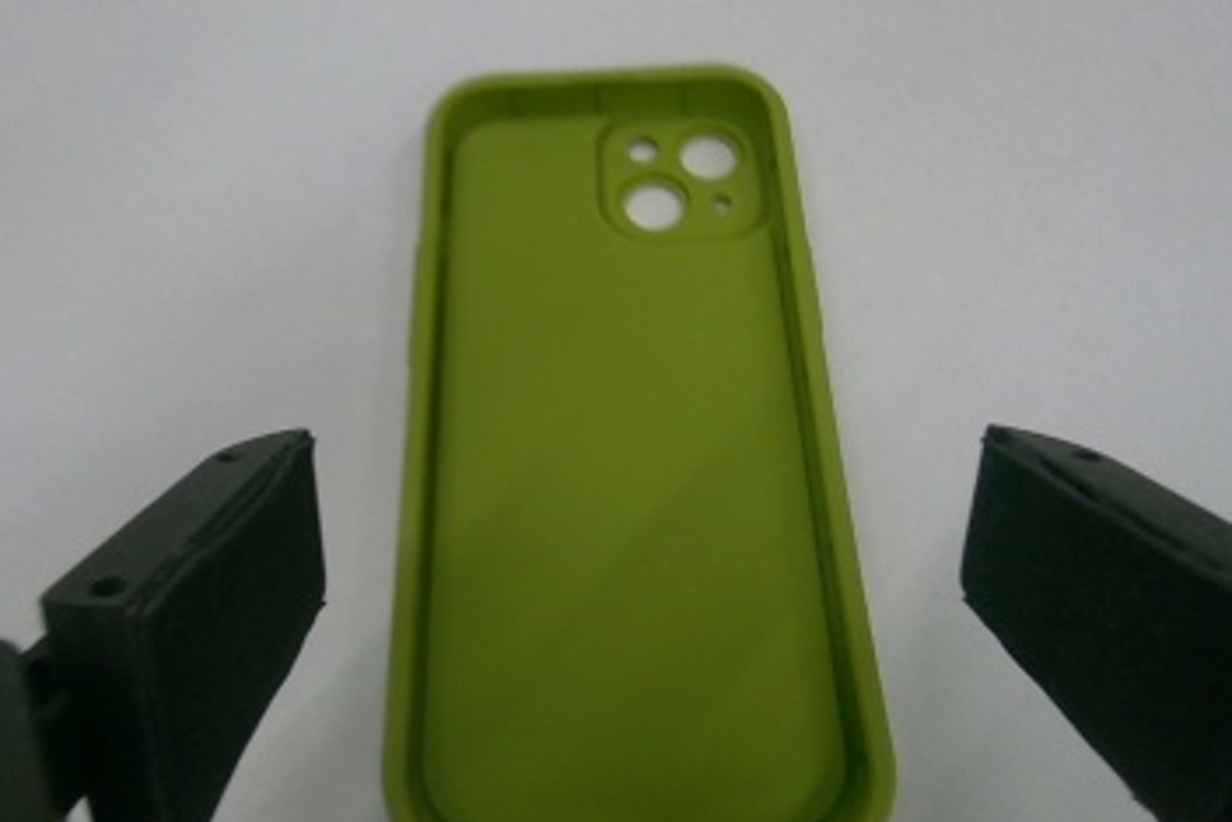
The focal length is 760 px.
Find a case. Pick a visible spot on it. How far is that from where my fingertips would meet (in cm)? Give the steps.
Where the fingertips would meet: pixel (625, 470), depth ≈ 11.4 cm
Case: pixel (631, 487), depth ≈ 14.1 cm
Forward = object depth - fingertip depth = 14.1 - 11.4 = 2.7 cm
Right of the fingertips ≈ 0.3 cm
Down from the fingertips ≈ 0.5 cm
Distance = √(forward² + right² + down²) = √(2.7² + 0.3² + 0.5²) = 2.8 cm
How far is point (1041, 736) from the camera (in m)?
0.122
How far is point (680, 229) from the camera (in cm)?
16.2
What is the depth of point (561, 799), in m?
0.122
